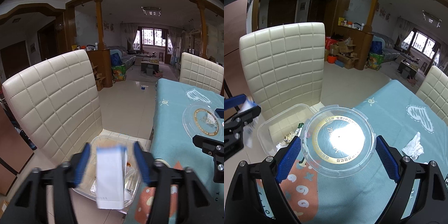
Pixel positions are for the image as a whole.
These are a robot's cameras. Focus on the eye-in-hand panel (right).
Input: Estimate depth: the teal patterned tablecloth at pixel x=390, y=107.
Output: 33.1 cm
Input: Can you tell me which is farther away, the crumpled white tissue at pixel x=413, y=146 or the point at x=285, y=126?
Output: The point at x=285, y=126
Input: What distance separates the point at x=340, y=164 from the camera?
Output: 10.2 cm
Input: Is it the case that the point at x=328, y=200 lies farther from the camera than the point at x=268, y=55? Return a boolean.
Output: False
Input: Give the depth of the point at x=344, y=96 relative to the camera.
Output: 150.4 cm
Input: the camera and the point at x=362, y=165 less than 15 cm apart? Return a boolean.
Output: True
